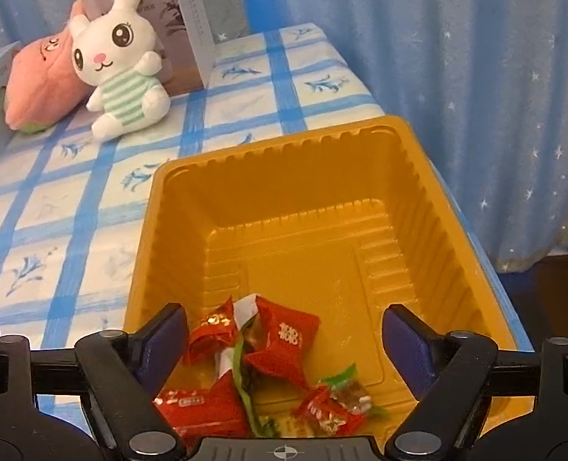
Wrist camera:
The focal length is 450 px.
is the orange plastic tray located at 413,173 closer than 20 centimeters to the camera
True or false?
false
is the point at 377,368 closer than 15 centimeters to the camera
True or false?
false
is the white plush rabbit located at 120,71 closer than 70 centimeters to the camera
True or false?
true
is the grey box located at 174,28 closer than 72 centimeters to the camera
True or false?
true
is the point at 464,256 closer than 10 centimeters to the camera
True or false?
false
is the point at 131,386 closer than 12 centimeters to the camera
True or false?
true
